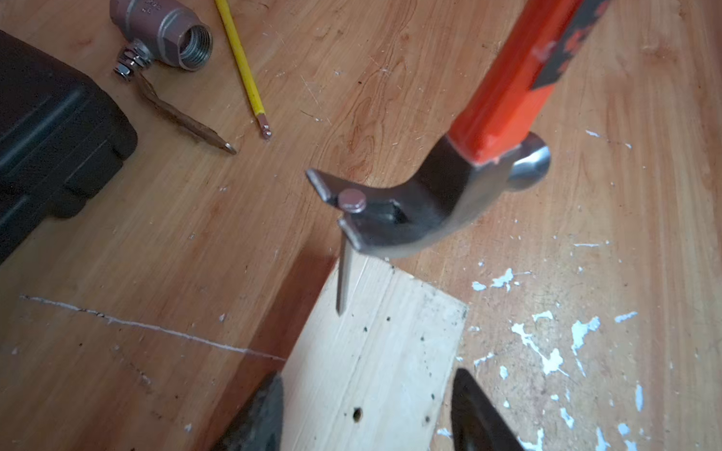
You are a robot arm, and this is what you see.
### Give the range difference of the spot at x=576, y=151 relative to the spot at x=692, y=449. [cm] Return JSON.
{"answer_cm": 6.8}

### Guess how far the spot at x=85, y=285 is from the lens. [cm] Return JSON.
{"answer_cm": 20.7}

### how far apart the spot at x=692, y=449 and the spot at x=85, y=285
[cm] Return JSON.
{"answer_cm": 38.9}

### Tell me the distance between the camera and the spot at x=214, y=434. [cm] Return JSON.
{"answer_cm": 18.9}

### Is it more than 12 centimeters from the camera to the spot at x=717, y=165? Return JSON.
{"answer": true}

### What depth does the camera see the spot at x=216, y=364 at? [cm] Return JSON.
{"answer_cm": 20.0}

